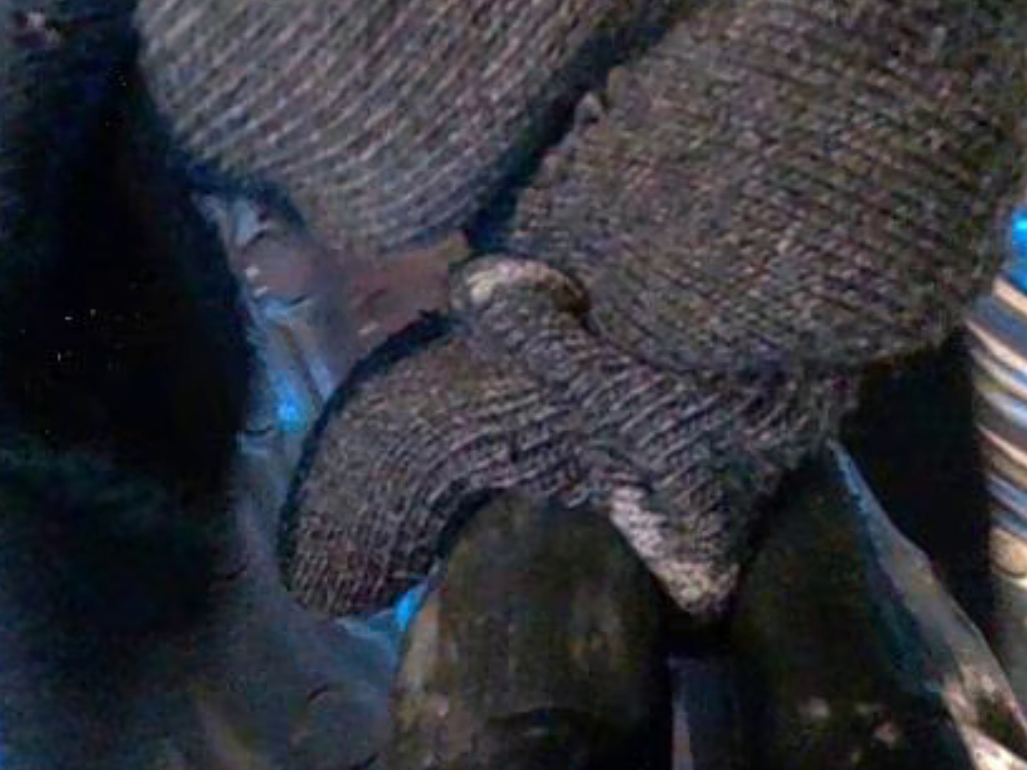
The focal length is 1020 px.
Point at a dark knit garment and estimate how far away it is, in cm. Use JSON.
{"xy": [758, 217], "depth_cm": 5.6}
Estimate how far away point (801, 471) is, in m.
0.068
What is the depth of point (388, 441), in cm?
6.8
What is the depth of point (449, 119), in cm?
5.9
